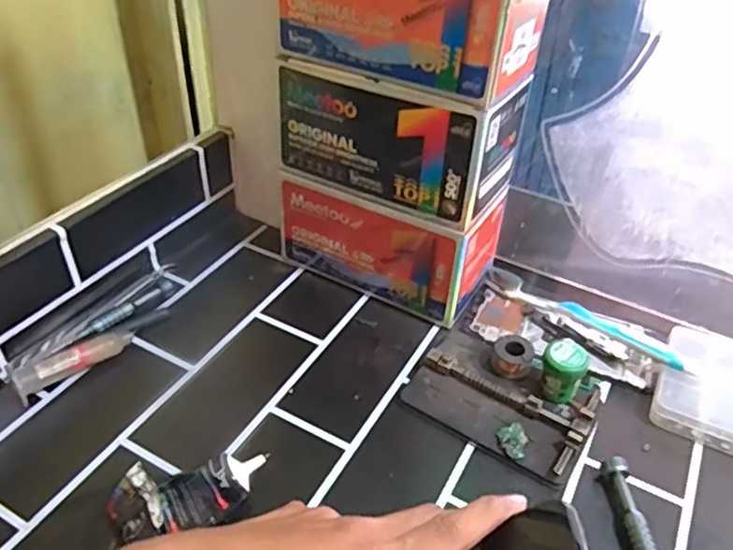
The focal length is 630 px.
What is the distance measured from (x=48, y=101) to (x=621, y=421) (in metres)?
0.807

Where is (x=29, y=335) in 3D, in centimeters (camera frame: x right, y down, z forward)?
(-25.9, 4.6, 48.1)

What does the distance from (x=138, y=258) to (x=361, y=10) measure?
0.931 ft

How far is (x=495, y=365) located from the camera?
19.19 inches

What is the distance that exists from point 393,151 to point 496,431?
215 mm

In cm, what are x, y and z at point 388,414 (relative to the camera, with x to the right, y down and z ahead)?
(1.6, 10.2, 45.8)

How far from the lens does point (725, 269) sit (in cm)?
48.6

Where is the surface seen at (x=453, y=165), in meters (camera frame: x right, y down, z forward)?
(0.062, -0.078, 0.445)

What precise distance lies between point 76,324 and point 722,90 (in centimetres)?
51.7

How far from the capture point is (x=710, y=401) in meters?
0.470

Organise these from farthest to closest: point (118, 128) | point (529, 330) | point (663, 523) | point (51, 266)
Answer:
point (118, 128), point (529, 330), point (51, 266), point (663, 523)

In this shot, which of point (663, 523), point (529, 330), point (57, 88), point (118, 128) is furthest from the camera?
point (118, 128)

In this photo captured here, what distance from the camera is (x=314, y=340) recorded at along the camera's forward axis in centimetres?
51.3

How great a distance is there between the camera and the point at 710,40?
424mm

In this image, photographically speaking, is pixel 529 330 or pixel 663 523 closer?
pixel 663 523

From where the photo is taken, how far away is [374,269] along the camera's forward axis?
0.541 m

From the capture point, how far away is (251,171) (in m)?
0.633

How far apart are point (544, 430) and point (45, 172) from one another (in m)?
0.738

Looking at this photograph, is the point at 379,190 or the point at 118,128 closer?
the point at 379,190

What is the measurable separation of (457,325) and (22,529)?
34.4 centimetres

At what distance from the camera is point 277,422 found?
1.472 feet

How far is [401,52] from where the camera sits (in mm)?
424

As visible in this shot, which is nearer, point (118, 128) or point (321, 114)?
point (321, 114)
